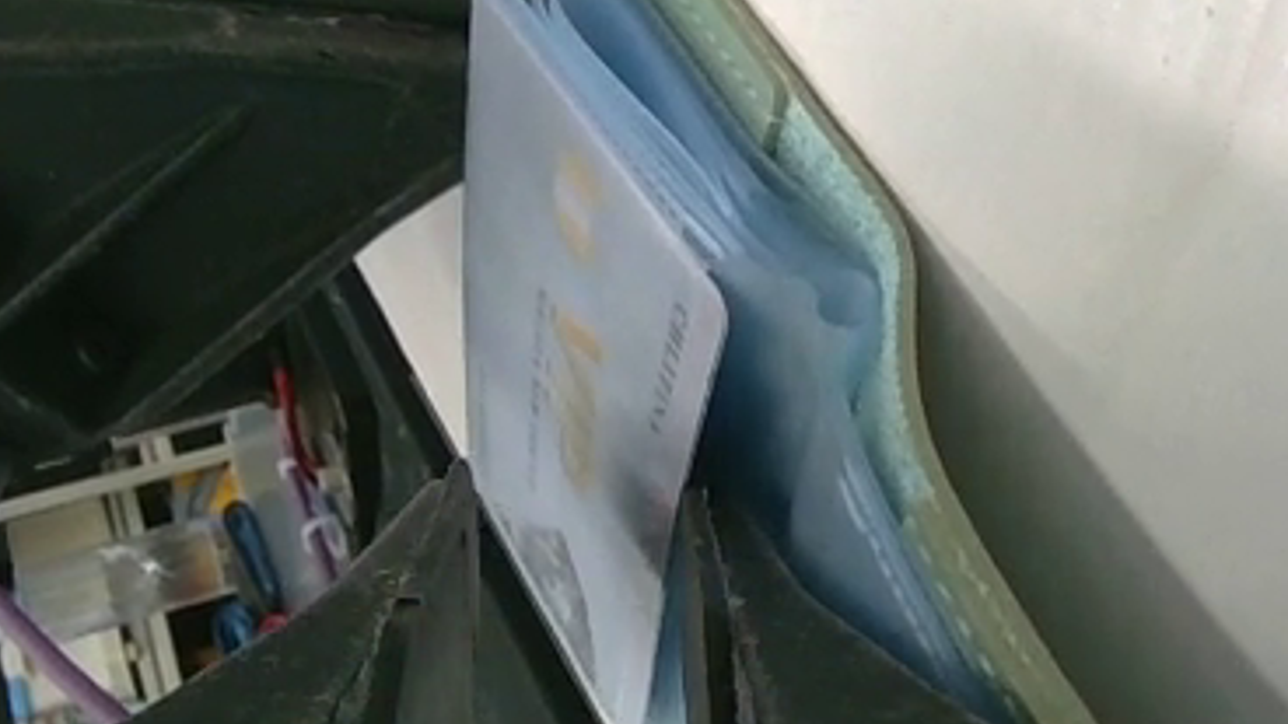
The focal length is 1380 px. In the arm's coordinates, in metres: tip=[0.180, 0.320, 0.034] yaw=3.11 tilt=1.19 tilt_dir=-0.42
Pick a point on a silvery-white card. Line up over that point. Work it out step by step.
Silvery-white card: at (596, 316)
Going straight down, the gripper lands at: (626, 500)
Error right in the image ≈ -0.006 m
Error up in the image ≈ 0.020 m
Image right, in the arm's axes = (cos(yaw), sin(yaw)) = (cos(3.11), sin(3.11)) = (-1.000, 0.032)
Image up, in the arm's axes = (-sin(yaw), cos(yaw)) = (-0.032, -1.000)
Move = error right · image right + error up · image up = -0.006 · (-1.000, 0.032) + 0.020 · (-0.032, -1.000) = (0.005, -0.020) m
Target = tip + move = (0.180, 0.320) + (0.005, -0.020) = (0.185, 0.300) m
Length of the move = √(0.005² + (-0.020)²) = 0.021 m
Lined up to begin with (within 0.02 m)? 0.021 ≥ 0.02, so no
